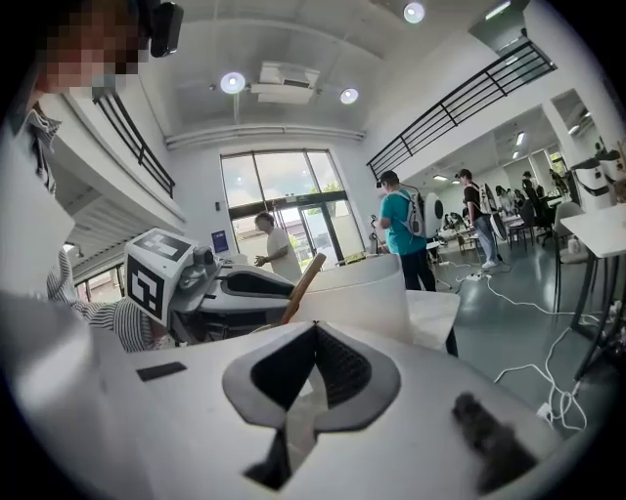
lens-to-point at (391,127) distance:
3.69m
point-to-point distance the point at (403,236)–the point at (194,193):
4.34m
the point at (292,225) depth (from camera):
4.02m
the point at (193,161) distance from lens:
2.90m
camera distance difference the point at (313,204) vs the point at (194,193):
1.44m
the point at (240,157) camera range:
3.69m
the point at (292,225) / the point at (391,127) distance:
4.55m
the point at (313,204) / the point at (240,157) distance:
2.66m
